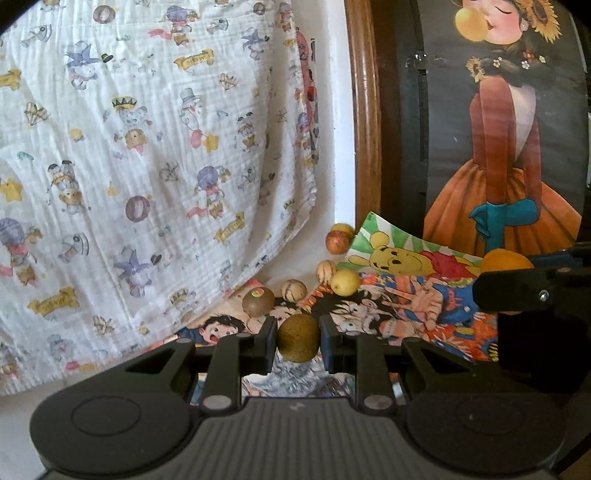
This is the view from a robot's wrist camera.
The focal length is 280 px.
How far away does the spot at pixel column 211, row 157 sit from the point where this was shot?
15 inches.
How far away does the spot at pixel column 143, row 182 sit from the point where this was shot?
12 inches.
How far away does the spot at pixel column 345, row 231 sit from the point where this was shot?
30 inches.
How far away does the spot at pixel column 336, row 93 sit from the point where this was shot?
27 inches.
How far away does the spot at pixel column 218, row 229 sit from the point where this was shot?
17 inches.
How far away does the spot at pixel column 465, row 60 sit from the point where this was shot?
23 inches.
